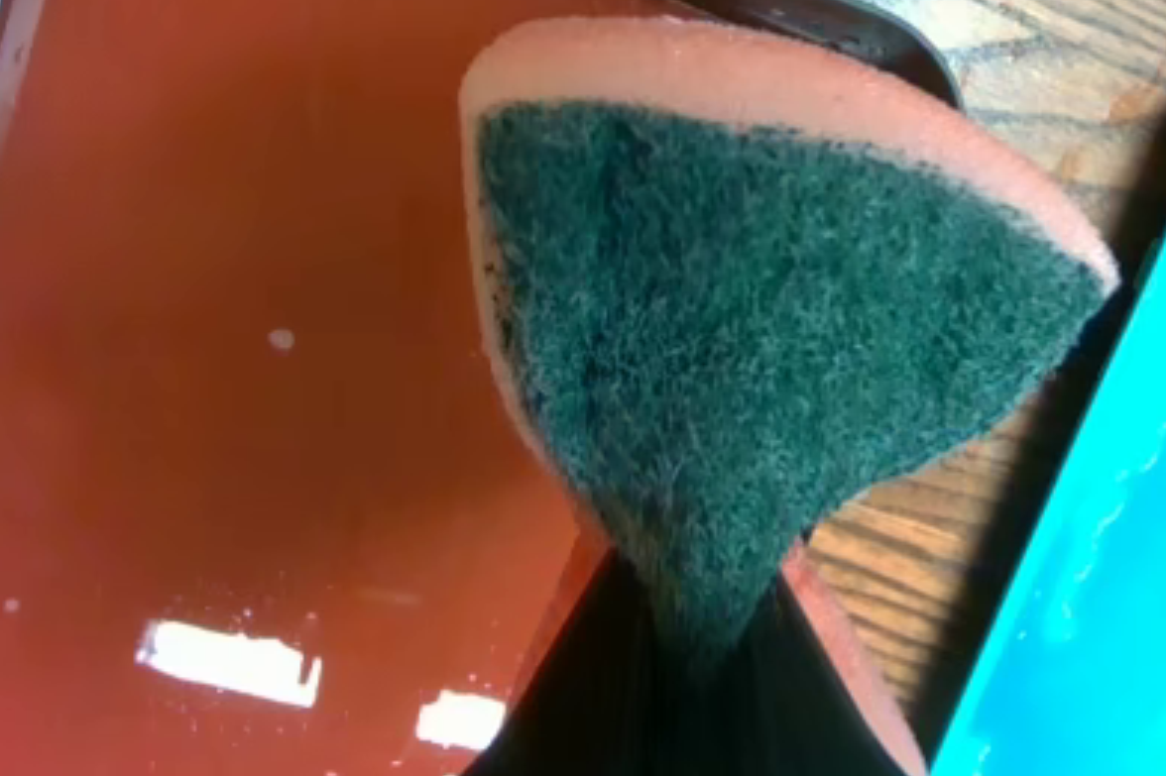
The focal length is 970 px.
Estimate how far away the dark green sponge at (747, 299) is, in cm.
7.9
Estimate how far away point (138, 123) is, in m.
0.191
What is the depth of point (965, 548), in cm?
24.2
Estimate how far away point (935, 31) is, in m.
0.218
